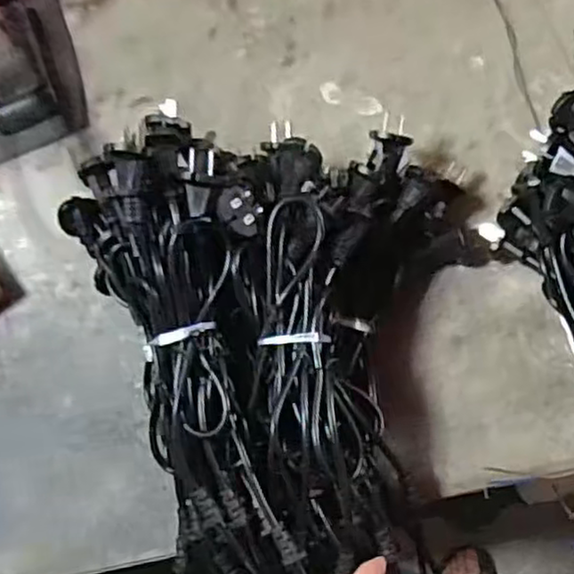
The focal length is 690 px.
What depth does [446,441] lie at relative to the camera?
1.725ft

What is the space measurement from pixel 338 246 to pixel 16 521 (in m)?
0.36

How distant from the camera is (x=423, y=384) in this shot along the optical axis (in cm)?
54.0

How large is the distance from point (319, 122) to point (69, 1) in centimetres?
26.4

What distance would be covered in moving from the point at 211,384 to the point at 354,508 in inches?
5.17

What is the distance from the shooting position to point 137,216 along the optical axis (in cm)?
48.1

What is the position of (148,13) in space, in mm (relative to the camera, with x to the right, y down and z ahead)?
(-113, -228, 699)

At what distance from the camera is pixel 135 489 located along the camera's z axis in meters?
0.58

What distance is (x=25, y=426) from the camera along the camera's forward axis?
0.62 meters

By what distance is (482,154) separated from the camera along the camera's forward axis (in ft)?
1.92

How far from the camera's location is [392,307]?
1.804 ft

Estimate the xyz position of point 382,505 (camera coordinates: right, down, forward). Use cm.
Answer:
(7.1, 16.2, 48.8)

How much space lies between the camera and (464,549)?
1158 millimetres

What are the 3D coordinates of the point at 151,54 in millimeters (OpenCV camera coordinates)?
(-110, -192, 689)

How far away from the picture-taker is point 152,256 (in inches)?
19.17

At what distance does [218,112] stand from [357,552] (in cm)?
39.5
